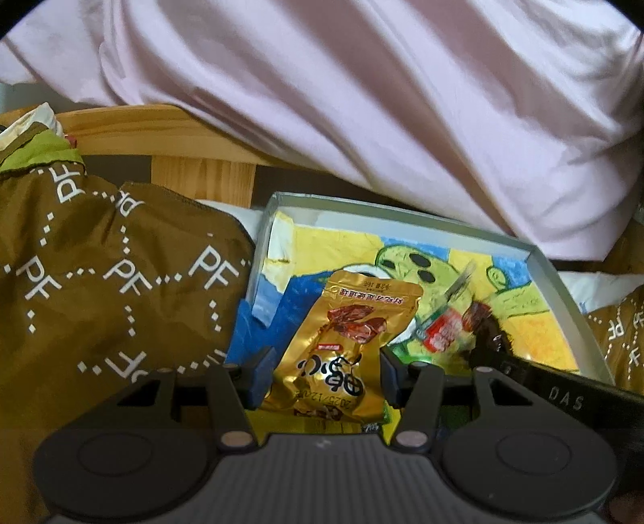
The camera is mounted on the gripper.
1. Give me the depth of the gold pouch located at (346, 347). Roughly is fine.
142 mm
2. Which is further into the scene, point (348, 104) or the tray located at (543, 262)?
the tray located at (543, 262)
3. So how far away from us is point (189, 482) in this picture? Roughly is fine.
43 mm
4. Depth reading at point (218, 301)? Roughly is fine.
207 mm
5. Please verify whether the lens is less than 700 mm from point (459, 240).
yes
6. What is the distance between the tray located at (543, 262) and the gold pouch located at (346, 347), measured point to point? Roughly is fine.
335 mm
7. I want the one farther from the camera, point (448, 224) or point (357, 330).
point (448, 224)
